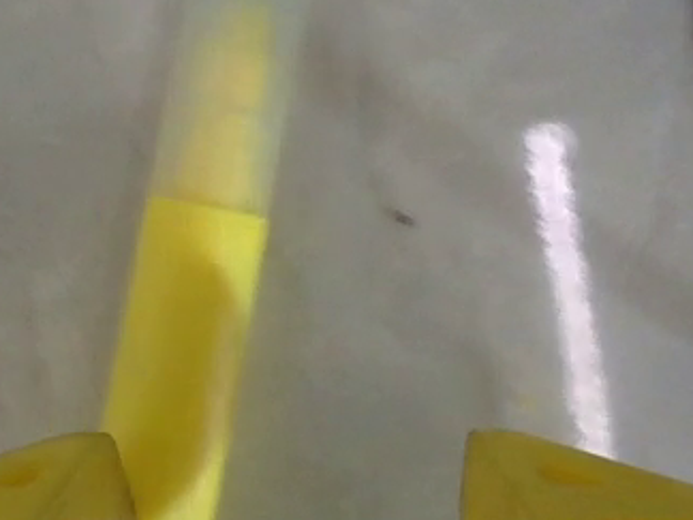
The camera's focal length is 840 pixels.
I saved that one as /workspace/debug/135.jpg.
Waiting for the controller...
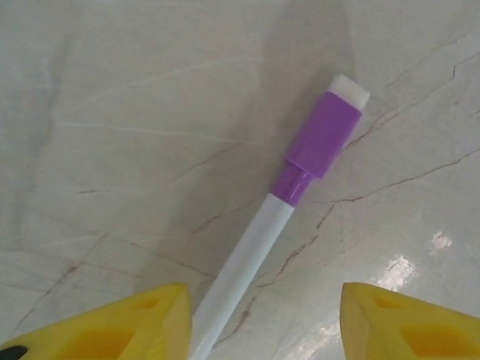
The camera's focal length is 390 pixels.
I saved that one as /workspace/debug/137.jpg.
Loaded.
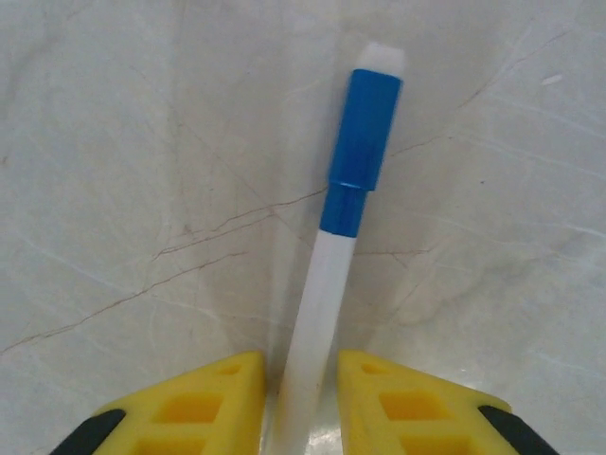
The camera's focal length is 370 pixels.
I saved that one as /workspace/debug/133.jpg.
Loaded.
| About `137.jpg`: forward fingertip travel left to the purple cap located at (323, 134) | 4 cm. |
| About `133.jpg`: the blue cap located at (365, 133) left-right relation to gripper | Right. |
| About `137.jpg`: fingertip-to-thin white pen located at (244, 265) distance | 3 cm. |
